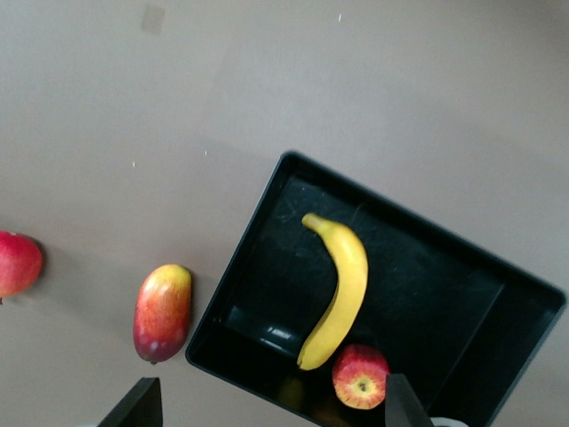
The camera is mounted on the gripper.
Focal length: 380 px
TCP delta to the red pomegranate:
Left: 31.6 cm / up: 1.3 cm / forward: 25.8 cm.
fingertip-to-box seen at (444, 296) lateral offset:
Right: 19.2 cm.
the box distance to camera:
47.8 cm.
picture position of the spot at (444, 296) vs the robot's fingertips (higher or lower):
Higher.
